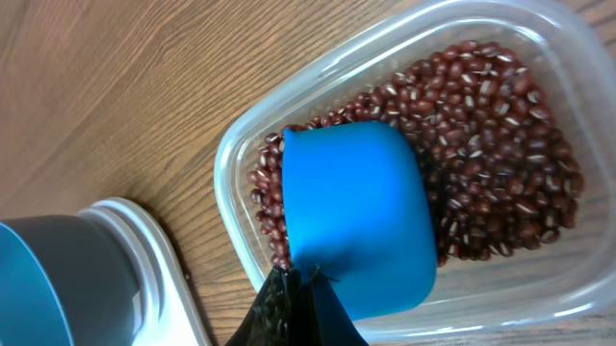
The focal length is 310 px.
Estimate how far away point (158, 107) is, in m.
0.280
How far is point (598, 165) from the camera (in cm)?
11.2
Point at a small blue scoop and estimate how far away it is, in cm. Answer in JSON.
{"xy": [353, 195], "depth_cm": 10.1}
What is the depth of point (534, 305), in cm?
10.4
